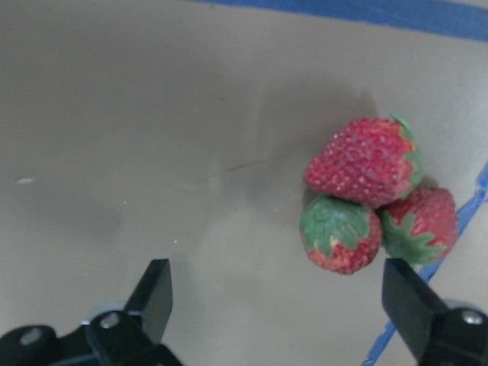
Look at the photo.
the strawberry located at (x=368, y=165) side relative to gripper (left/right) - Right
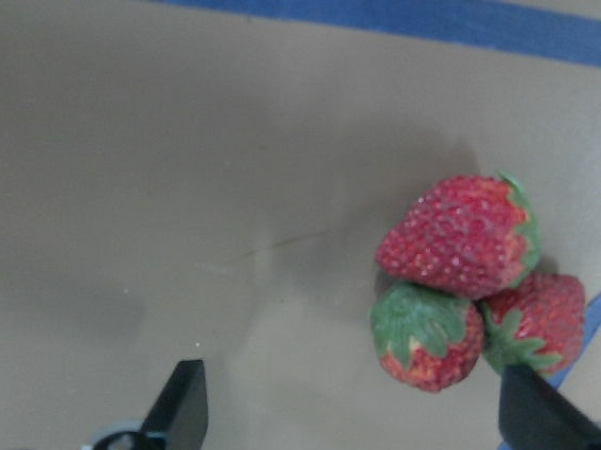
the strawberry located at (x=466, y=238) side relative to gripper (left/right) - Right
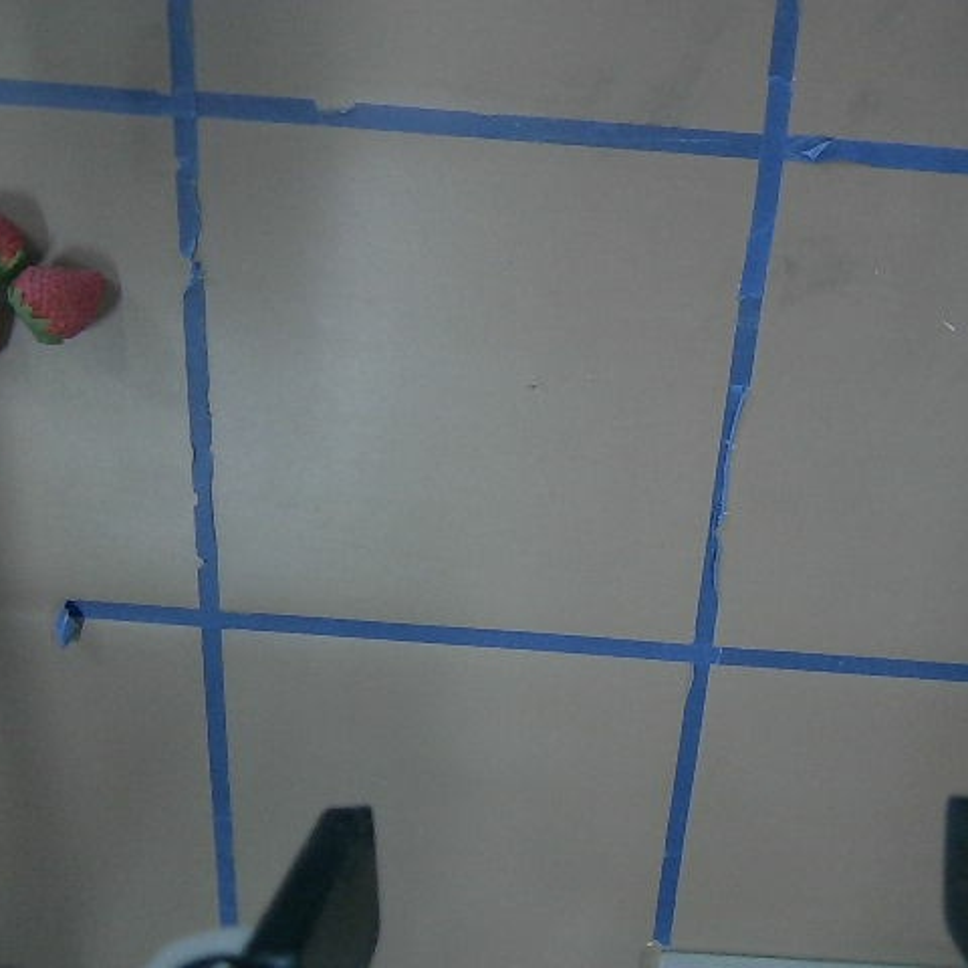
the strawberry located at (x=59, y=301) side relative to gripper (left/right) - Left
